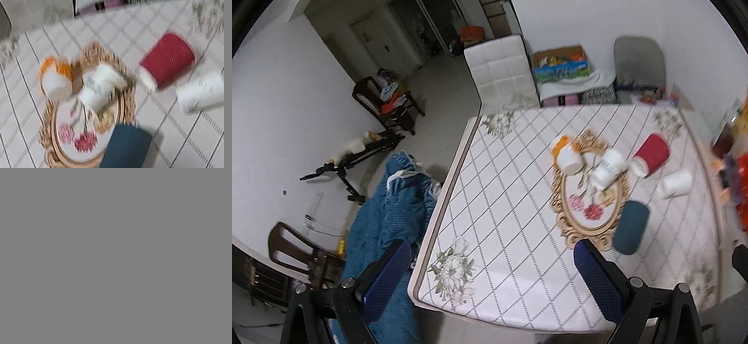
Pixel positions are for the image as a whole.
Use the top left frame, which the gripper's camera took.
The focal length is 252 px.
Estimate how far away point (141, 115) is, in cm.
50.8
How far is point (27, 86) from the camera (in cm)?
61.8
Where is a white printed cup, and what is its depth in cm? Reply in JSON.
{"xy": [101, 85], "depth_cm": 49.4}
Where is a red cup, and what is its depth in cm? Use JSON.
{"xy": [167, 60], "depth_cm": 48.8}
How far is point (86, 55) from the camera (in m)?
0.626
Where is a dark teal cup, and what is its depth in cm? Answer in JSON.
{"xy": [126, 162], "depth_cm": 41.3}
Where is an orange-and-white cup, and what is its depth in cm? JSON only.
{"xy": [55, 78], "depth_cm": 52.4}
